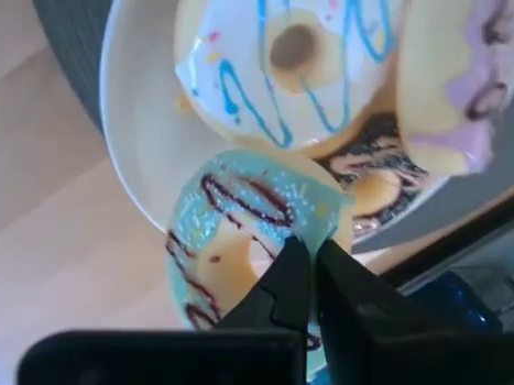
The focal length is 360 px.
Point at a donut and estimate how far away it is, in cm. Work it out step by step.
Pixel: (450, 88)
Opposite edges: (396, 82), (506, 89)
Size in pixels = sqrt((506 - 396)^2 + (89 - 82)^2) = 110 px
True size: about 3.6 cm
Distance = focal length * true size / size in pixels = 360 * 3.6 / 110 = 11.8 cm
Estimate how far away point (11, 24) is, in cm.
11.0
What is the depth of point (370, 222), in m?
0.202
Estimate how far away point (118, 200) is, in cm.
16.9
